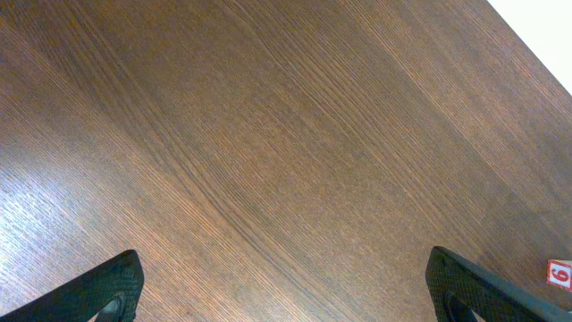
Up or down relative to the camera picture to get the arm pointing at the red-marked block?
In the camera picture, the vertical way to aim at the red-marked block is down.

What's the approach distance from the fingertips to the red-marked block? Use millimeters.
The axial distance from the jaws to the red-marked block is 183 millimeters.

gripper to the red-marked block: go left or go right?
The side of the gripper that the red-marked block is on is the right.

